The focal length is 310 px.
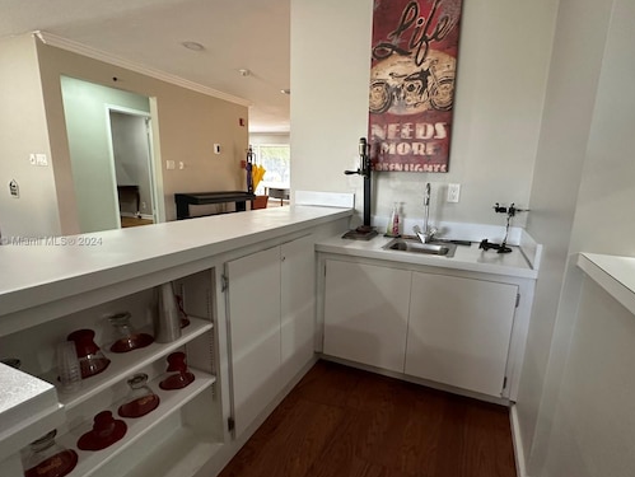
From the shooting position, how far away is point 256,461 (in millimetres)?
1340

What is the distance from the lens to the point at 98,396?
1.11 m

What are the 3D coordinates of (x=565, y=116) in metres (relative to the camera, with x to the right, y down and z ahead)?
(0.98, -0.48, 1.14)

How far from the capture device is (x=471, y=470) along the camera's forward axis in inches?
49.0

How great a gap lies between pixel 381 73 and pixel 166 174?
392 cm

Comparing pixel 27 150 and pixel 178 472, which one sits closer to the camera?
pixel 178 472

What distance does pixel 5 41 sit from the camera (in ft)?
12.1

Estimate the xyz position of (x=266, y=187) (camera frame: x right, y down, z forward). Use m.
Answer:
(-1.55, -1.62, 10.16)

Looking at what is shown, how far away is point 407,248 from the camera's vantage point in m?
1.91

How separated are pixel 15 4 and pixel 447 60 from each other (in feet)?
11.9

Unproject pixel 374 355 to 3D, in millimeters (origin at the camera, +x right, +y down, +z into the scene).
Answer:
(345, 684, 1777)

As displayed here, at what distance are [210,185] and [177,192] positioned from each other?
73cm

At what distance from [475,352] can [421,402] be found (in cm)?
40

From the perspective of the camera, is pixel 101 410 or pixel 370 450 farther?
pixel 370 450

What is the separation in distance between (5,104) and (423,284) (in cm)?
487

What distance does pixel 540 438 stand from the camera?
1084 mm

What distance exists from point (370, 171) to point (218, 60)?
9.76 ft

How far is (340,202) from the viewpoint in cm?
222

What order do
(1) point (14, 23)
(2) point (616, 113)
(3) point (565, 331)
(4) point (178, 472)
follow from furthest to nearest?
1. (1) point (14, 23)
2. (4) point (178, 472)
3. (3) point (565, 331)
4. (2) point (616, 113)

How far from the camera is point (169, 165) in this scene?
16.1ft

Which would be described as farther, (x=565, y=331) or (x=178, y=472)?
(x=178, y=472)

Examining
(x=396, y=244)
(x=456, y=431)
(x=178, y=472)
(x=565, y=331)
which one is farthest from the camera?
(x=396, y=244)

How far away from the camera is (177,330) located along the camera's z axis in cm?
112
